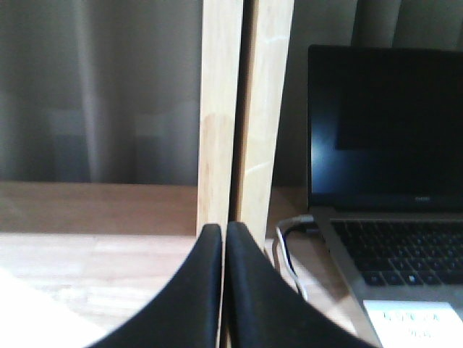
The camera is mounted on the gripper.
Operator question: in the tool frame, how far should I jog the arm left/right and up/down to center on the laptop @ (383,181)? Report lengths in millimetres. Right by 214 millimetres / down by 128 millimetres
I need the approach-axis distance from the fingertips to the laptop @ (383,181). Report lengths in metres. 0.317 metres
